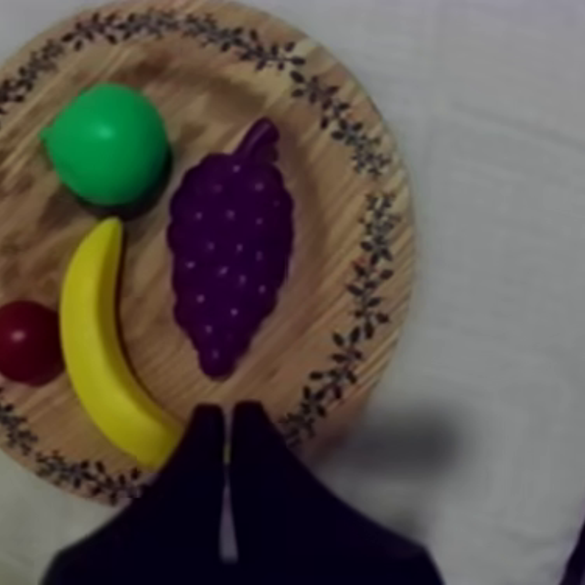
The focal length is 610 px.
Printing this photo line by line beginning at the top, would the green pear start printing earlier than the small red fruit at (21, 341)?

yes

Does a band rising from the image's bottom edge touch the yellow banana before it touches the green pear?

yes

